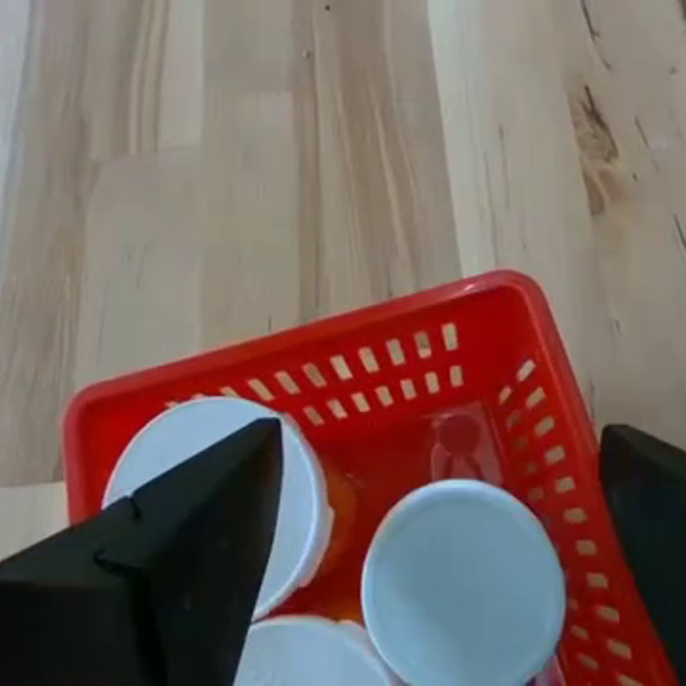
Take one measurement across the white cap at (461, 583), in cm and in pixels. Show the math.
Actual size: about 3.5 cm
Edges: (363, 583), (563, 583)
Size in the image = 563 - 363 = 200 px
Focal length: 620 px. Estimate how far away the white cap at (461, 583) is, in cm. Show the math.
Depth = focal length * actual size / size in the image = 620 * 3.5 / 200 = 10.8 cm
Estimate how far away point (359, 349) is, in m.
0.143
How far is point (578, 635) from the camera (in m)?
0.146
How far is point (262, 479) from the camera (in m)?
0.091
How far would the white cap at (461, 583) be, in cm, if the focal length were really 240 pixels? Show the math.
Depth = focal length * actual size / size in the image = 240 * 3.5 / 200 = 4.2 cm
